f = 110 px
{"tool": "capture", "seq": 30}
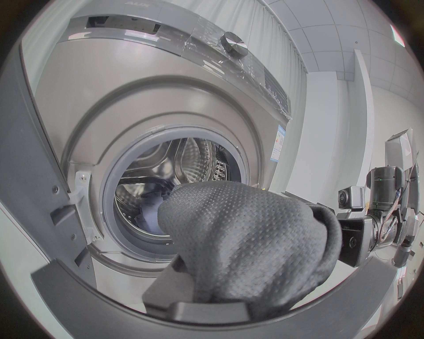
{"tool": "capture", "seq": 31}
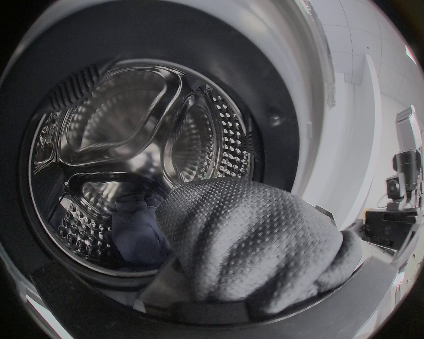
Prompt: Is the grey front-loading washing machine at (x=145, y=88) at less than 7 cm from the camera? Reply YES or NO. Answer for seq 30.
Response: NO

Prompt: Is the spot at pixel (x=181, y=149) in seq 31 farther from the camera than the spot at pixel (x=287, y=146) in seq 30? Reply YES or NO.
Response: NO

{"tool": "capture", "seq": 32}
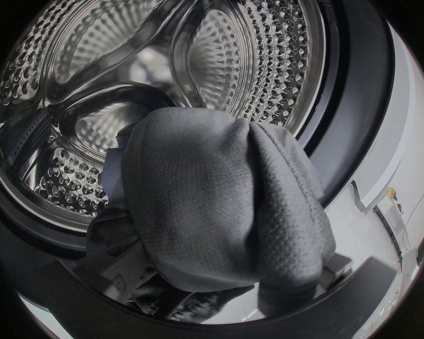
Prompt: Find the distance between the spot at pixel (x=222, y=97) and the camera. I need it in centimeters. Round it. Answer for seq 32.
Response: 29 cm

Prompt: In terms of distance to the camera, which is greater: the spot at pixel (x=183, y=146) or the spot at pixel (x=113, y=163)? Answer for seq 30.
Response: The spot at pixel (x=183, y=146)

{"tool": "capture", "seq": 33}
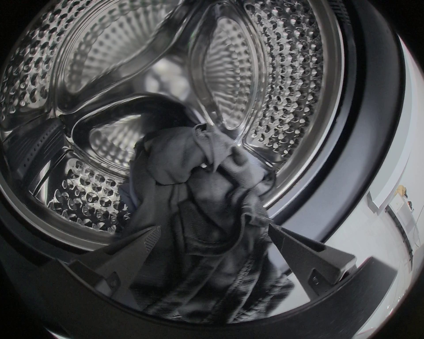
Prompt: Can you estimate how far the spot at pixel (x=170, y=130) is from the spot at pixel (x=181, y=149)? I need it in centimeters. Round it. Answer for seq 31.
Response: 7 cm

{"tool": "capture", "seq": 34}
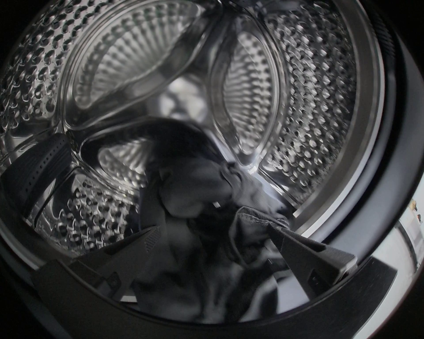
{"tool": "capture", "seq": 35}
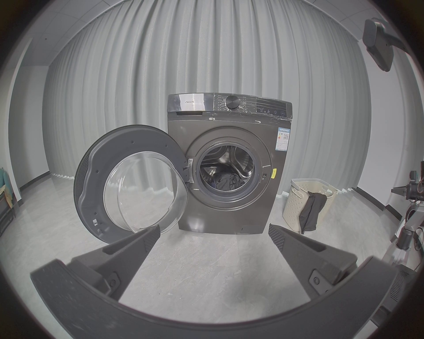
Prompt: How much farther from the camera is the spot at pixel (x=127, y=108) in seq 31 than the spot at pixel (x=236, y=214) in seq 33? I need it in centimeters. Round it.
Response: 12 cm

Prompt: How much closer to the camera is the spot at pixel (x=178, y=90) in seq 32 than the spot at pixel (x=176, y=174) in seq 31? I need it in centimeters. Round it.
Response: 14 cm

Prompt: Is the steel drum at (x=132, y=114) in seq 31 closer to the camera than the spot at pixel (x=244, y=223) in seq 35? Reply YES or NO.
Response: YES

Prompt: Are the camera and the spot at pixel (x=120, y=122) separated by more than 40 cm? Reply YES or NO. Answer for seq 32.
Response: NO

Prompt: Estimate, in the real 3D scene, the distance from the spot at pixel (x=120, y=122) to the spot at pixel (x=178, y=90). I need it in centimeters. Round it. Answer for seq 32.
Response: 15 cm

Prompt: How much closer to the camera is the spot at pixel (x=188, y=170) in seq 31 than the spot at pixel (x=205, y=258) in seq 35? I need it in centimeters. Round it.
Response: 18 cm

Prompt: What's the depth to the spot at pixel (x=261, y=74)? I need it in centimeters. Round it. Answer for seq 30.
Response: 21 cm

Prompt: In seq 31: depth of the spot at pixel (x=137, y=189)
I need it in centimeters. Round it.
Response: 31 cm

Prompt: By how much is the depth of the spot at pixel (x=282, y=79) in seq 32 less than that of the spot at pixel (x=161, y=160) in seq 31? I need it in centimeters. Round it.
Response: 13 cm

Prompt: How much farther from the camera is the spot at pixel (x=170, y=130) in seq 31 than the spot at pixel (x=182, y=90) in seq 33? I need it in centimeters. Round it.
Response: 9 cm

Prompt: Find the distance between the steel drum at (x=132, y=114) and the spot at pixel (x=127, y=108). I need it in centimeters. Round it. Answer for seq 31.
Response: 2 cm

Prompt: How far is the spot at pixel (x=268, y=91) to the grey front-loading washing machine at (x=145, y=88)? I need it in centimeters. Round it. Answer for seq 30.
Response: 26 cm

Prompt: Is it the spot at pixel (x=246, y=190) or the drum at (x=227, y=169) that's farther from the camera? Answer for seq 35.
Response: The drum at (x=227, y=169)

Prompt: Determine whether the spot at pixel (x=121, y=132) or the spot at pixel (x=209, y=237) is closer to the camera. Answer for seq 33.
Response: The spot at pixel (x=209, y=237)

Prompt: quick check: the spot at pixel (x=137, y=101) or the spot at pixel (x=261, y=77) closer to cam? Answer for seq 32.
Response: The spot at pixel (x=137, y=101)

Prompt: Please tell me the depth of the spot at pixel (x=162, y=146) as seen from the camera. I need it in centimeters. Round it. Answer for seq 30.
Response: 42 cm

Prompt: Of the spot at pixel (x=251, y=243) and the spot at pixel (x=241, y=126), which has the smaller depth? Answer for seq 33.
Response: The spot at pixel (x=251, y=243)

